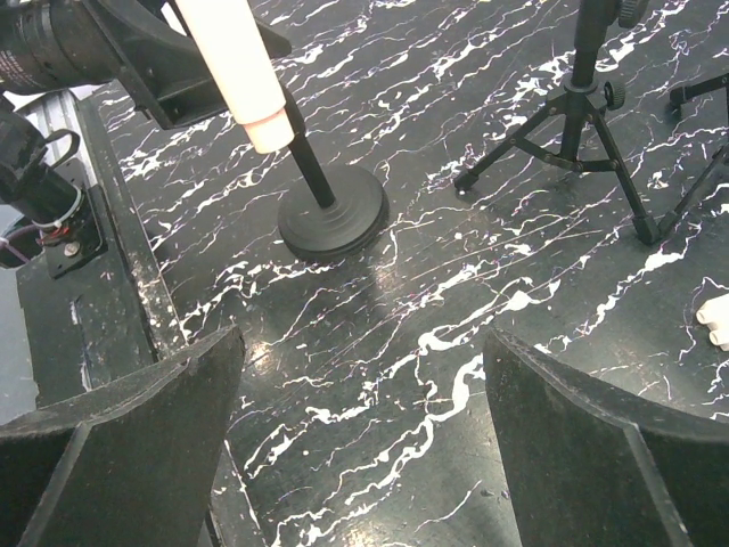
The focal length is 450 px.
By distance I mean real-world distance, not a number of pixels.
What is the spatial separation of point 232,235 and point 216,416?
1.189 ft

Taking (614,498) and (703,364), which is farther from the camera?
(703,364)

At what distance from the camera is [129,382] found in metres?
0.10

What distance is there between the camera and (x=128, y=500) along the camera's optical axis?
7.8 cm

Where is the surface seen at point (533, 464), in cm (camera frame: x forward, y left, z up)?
(10.3, -3.9, -4.3)

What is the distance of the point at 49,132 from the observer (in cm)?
67.2

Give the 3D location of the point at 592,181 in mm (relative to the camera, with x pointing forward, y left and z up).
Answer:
(386, -198, 84)

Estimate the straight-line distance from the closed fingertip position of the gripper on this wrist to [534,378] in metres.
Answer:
0.06

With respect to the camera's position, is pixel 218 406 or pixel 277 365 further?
pixel 277 365

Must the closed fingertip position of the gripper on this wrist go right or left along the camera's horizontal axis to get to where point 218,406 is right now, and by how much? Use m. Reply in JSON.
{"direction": "left", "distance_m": 0.040}

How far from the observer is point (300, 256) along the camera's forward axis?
1.398 feet

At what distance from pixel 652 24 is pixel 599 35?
0.26 meters

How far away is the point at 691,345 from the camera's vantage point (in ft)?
0.99

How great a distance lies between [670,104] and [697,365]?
0.825 feet

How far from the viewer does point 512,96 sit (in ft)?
1.51

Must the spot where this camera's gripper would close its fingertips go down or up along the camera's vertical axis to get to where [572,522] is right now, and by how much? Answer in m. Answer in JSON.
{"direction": "down", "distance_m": 0.027}

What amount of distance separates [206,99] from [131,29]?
6.1 cm

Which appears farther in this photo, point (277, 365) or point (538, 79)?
point (538, 79)

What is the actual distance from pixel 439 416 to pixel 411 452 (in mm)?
32

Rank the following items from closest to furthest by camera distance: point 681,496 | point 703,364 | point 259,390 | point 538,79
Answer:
point 681,496 → point 703,364 → point 259,390 → point 538,79

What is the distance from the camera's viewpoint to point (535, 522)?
0.10 meters

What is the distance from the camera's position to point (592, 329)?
324 mm

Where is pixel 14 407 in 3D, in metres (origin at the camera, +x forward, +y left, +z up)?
(0.425, 0.338, -0.124)

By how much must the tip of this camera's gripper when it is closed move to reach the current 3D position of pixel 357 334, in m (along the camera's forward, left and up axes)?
(0.222, 0.005, -0.027)

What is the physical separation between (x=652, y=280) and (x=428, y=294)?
0.548 ft

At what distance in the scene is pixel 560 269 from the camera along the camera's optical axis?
35.3 centimetres

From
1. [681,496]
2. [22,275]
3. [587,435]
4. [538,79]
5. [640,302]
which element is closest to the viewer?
[681,496]
